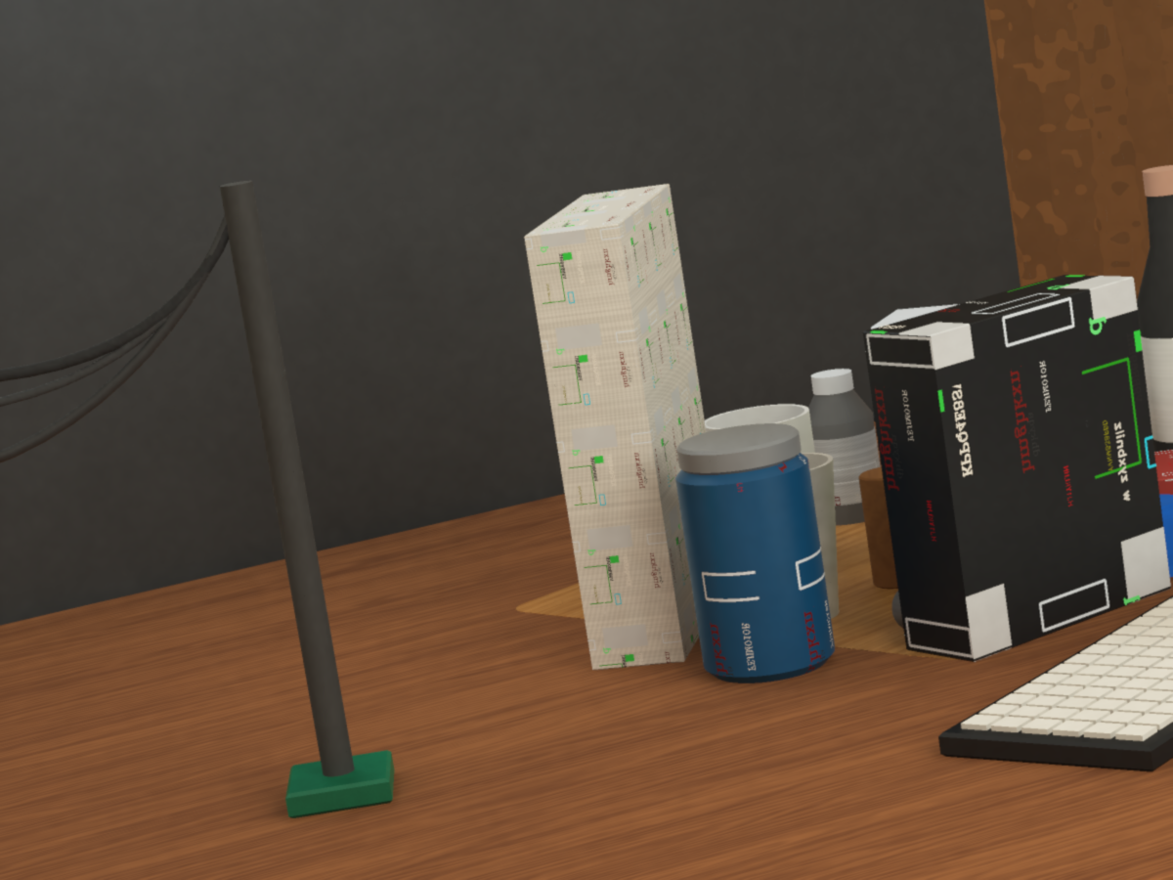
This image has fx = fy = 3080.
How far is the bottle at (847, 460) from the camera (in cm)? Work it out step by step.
True size ≈ 11.3 cm
Edge pixels: (834, 370), (857, 522)
Apparent size = sqrt((857 - 834)^2 + (522 - 370)^2) = 154 px
Distance from the camera = focal length * true size / apparent size = 3080 * 11.3 / 154 = 226.0 cm
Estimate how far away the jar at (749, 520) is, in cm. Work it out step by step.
True size ≈ 15.9 cm
Edge pixels: (735, 426), (773, 680)
Apparent size = sqrt((773 - 735)^2 + (680 - 426)^2) = 257 px
Distance from the camera = focal length * true size / apparent size = 3080 * 15.9 / 257 = 190.6 cm
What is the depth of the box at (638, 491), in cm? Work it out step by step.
True size ≈ 31.9 cm
Edge pixels: (594, 194), (664, 663)
Apparent size = sqrt((664 - 594)^2 + (663 - 194)^2) = 474 px
Distance from the camera = focal length * true size / apparent size = 3080 * 31.9 / 474 = 207.3 cm
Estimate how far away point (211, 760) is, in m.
1.901
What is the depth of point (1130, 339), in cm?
191.4
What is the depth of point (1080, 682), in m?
1.720
